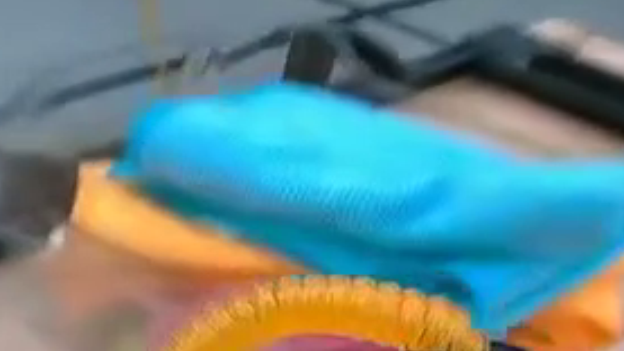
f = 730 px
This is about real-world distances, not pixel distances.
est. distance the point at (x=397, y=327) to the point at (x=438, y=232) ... 4 inches.
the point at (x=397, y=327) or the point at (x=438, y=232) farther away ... The point at (x=438, y=232).
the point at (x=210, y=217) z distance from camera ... 8 inches.
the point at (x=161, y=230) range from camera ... 8 inches.
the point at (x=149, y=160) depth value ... 8 inches.
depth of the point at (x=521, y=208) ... 9 inches.
